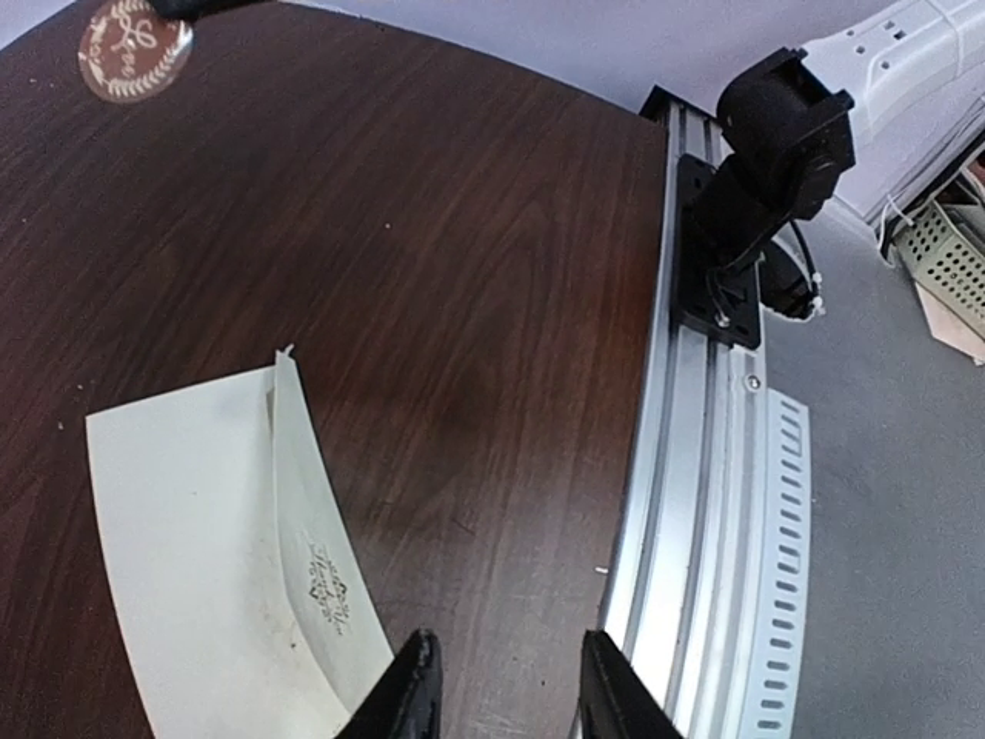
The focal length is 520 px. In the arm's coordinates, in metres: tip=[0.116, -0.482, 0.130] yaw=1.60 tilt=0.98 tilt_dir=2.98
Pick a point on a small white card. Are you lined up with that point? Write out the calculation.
Small white card: pixel (251, 627)
Spot straight below the gripper: (432, 654)
Error right in the picture ≈ -0.075 m
Error up in the picture ≈ 0.003 m
Picture right, in the arm's axes = (cos(yaw), sin(yaw)) = (cos(1.60), sin(1.60)) = (-0.029, 1.000)
Picture up, in the arm's axes = (-sin(yaw), cos(yaw)) = (-1.000, -0.029)
Move = error right × picture right + error up × picture up = -0.075 × (-0.029, 1.000) + 0.003 × (-1.000, -0.029) = (-0.001, -0.075) m
Goal = tip + move = (0.116, -0.482) + (-0.001, -0.075) = (0.115, -0.557) m
Distance to move = √((-0.001)² + (-0.075)²) = 0.075 m
Lined up (within 0.02 m)? 0.075 ≥ 0.02, so no
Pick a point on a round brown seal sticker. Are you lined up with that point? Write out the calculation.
Round brown seal sticker: pixel (134, 53)
Spot straight below the gripper: (432, 654)
Error right in the picture ≈ -0.106 m
Error up in the picture ≈ 0.107 m
Picture right, in the arm's axes = (cos(yaw), sin(yaw)) = (cos(1.60), sin(1.60)) = (-0.029, 1.000)
Picture up, in the arm's axes = (-sin(yaw), cos(yaw)) = (-1.000, -0.029)
Move = error right × picture right + error up × picture up = -0.106 × (-0.029, 1.000) + 0.107 × (-1.000, -0.029) = (-0.104, -0.109) m
Goal = tip + move = (0.116, -0.482) + (-0.104, -0.109) = (0.012, -0.591) m
Distance to move = √((-0.104)² + (-0.109)²) = 0.151 m
Lined up (within 0.02 m)? 0.151 ≥ 0.02, so no
